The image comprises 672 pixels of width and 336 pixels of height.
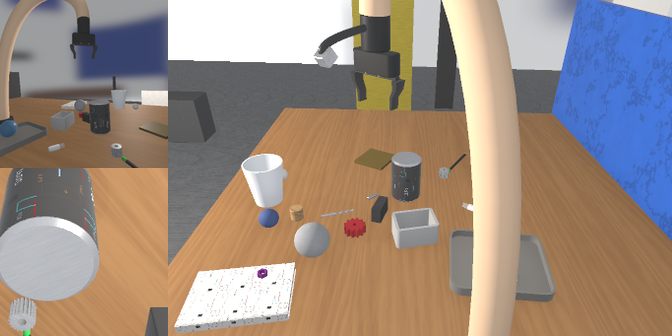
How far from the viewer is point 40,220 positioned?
1.058ft

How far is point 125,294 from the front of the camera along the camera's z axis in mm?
507

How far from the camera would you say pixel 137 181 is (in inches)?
16.93

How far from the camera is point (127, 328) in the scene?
535 millimetres

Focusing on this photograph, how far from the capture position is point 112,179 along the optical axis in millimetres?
428

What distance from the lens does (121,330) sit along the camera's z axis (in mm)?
536

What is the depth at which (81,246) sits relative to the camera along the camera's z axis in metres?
0.333
